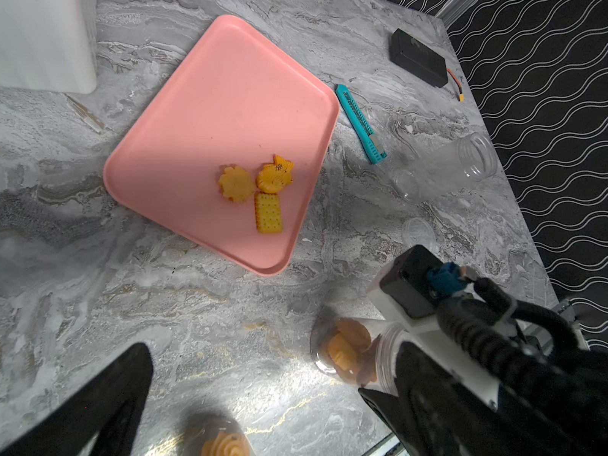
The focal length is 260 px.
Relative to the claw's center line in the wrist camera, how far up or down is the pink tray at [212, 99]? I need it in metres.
0.065 m up
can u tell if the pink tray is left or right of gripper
Left
